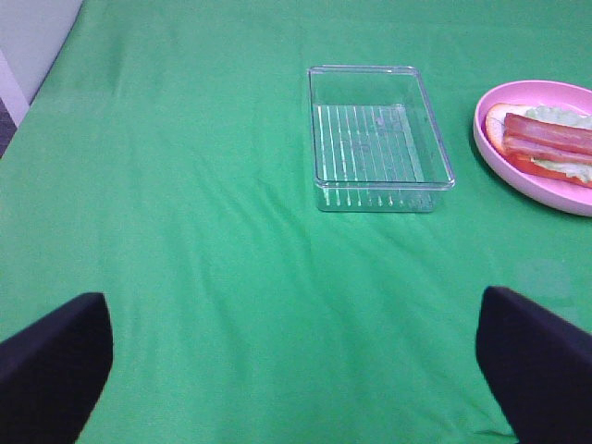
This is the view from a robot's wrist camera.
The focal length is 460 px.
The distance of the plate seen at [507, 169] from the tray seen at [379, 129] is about 15 cm.
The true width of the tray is 14 cm.
